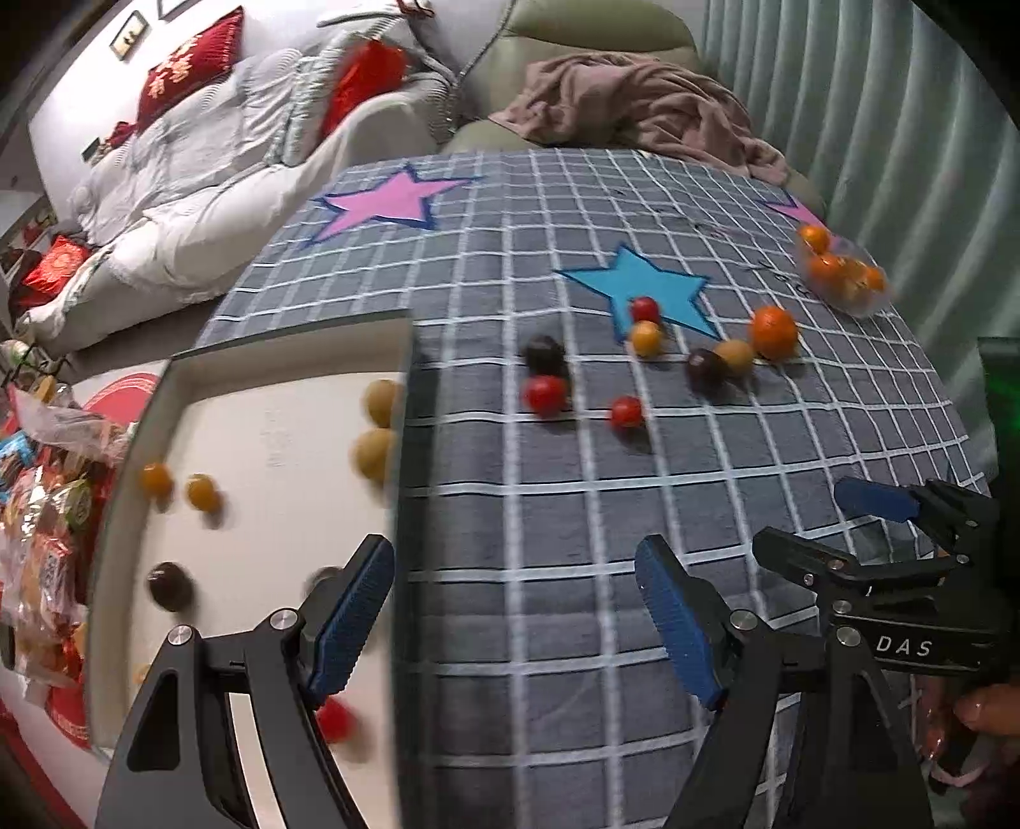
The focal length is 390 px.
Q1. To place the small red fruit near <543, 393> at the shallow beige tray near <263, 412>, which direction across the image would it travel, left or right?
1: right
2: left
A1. 2

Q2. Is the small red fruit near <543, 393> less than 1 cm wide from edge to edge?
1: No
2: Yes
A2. 1

